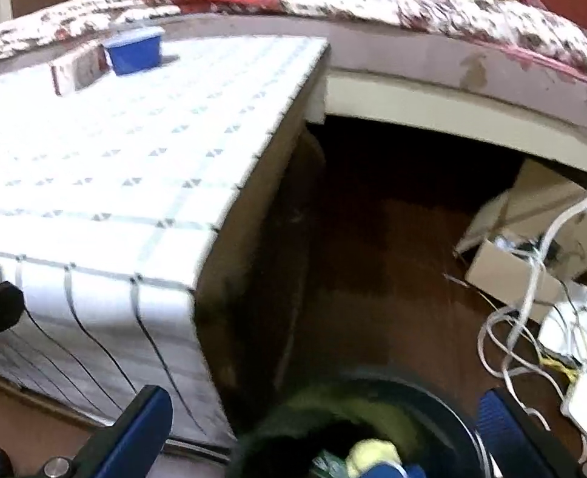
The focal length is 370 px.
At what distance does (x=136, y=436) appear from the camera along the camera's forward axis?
8.1cm

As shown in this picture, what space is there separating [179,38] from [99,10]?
0.24 meters

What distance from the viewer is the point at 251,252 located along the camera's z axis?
20.8 centimetres

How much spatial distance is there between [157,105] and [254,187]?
18.6 cm

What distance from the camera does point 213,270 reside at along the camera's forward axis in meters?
0.18

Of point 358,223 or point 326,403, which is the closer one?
point 326,403

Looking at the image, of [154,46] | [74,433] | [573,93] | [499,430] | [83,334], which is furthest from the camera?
[573,93]

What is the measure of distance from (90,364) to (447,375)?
57.4 cm

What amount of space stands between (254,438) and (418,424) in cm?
19.2

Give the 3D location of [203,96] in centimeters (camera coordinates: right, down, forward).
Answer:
(-9.0, -14.2, 34.5)

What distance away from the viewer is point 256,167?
0.24m

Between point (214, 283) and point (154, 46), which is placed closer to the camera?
point (214, 283)

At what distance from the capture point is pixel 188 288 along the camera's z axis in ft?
0.55

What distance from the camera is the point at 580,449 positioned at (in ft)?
1.45

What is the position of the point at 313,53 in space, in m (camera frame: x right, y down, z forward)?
(0.023, -0.254, 0.467)

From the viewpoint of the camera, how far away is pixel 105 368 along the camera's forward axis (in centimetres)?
24.1

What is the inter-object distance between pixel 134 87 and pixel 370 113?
0.46 metres

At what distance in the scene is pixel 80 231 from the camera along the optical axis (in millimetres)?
196

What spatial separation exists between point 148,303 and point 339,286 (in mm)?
596

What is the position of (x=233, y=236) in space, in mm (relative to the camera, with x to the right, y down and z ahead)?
(-32, -2, 196)

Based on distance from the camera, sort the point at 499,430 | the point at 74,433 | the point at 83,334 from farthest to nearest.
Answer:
1. the point at 74,433
2. the point at 83,334
3. the point at 499,430

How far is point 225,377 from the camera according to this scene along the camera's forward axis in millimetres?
229

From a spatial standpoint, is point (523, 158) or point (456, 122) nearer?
point (456, 122)
